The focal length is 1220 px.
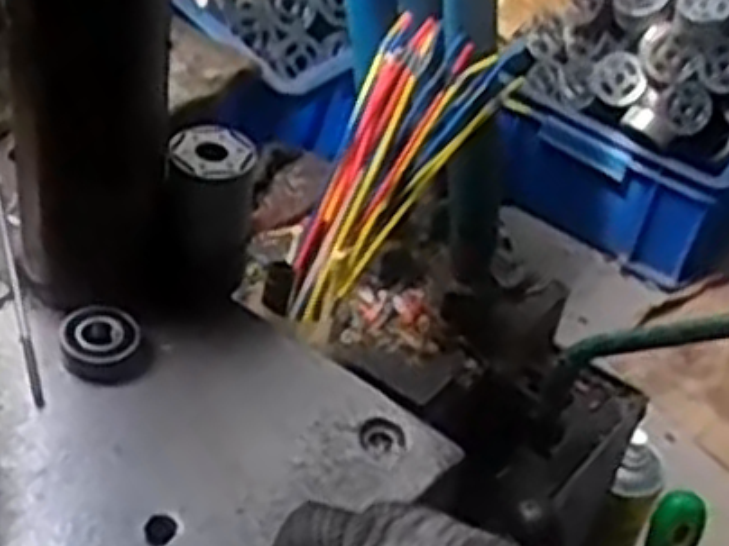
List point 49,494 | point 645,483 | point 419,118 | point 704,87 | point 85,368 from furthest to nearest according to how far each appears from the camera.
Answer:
point 704,87 → point 645,483 → point 419,118 → point 85,368 → point 49,494

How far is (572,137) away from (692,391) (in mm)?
293

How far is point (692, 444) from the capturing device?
1.140 meters

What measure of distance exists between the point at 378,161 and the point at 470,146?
0.048 m

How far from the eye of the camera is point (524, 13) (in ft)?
5.186

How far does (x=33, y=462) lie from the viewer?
47.2 cm

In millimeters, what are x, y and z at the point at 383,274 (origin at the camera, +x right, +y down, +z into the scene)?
(11, 1, 706)

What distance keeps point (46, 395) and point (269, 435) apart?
0.311ft

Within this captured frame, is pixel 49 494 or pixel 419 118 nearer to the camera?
pixel 49 494

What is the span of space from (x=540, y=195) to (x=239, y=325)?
87.0cm

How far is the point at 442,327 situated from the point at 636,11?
27.27 inches

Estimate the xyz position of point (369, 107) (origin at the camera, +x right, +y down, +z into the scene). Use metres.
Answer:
(0.002, -0.084, 0.620)

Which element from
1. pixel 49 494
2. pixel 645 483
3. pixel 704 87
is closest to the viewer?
pixel 49 494

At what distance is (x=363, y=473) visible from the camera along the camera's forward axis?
0.492 meters

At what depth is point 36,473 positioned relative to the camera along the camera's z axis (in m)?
0.469

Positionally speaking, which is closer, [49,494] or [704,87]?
[49,494]

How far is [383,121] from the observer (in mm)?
613

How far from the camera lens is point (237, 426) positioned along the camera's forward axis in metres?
0.493

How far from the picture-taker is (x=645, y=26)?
1263 mm

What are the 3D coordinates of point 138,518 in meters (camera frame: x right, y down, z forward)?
(-0.087, 0.094, 0.460)

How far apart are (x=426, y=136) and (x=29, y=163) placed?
0.198 metres

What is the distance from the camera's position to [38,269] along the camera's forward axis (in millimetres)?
539
